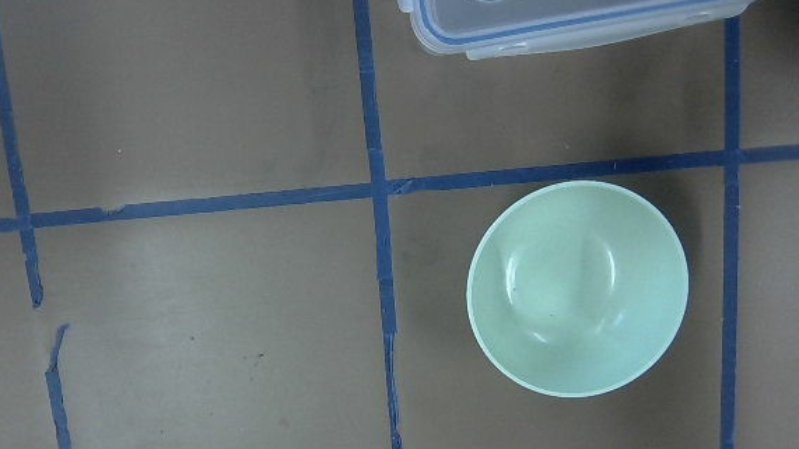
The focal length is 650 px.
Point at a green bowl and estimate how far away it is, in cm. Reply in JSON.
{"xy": [577, 287], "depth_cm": 45.0}
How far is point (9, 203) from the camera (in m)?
0.449
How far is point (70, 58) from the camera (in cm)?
43.1
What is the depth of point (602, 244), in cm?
44.0
